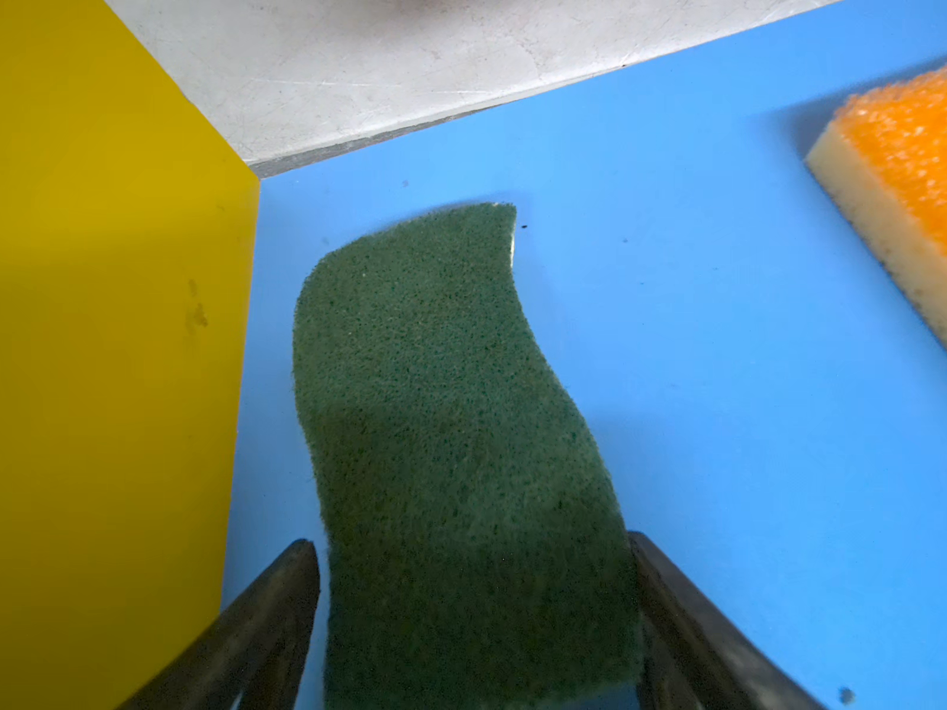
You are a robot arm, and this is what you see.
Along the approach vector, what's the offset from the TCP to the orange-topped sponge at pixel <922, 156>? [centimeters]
4.6

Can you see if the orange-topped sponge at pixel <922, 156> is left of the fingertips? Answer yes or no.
no

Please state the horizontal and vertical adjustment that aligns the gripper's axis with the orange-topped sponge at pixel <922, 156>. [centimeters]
right 11.5, up 8.2

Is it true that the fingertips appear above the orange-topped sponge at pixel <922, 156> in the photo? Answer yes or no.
no

